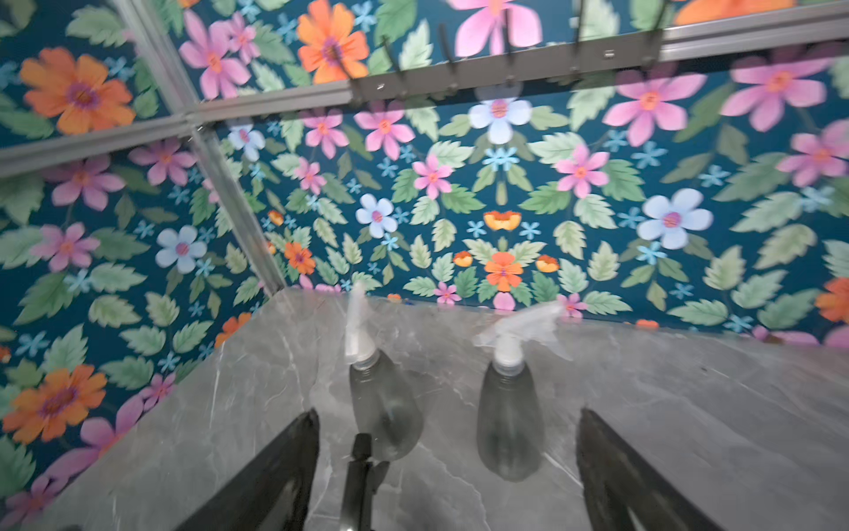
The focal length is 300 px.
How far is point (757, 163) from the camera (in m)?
0.37
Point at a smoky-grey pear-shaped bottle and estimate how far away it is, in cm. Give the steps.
Position in the image: (387, 413)
Endpoints: (356, 421), (410, 391)
Span in the image = sqrt((410 - 356)^2 + (421 - 391)^2) = 62 px
Actual span: about 7.6 cm
Depth = focal length * actual span / span in the image = 300 * 7.6 / 62 = 36.8 cm
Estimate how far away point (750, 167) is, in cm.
37.5
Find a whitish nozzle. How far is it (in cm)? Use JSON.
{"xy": [361, 349], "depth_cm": 33.6}
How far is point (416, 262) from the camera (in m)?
0.62
